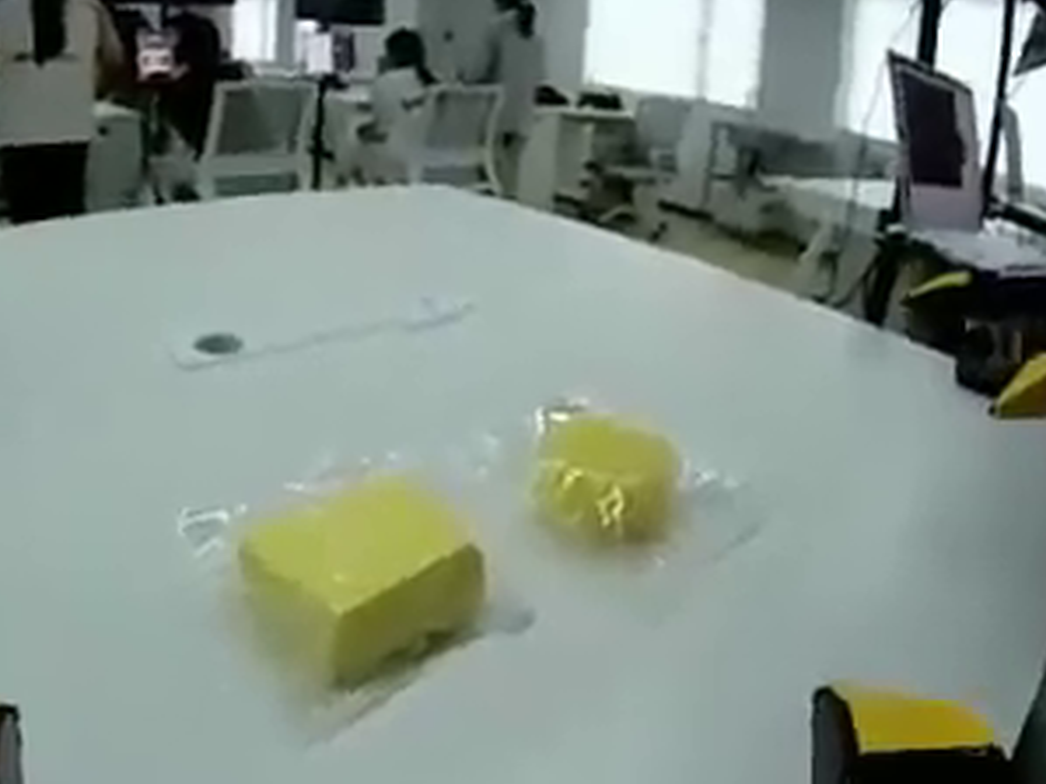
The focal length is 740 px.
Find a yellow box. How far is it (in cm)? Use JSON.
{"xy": [362, 575], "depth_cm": 28.6}
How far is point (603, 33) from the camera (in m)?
5.371
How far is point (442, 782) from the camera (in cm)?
24.1
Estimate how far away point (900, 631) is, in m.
0.311
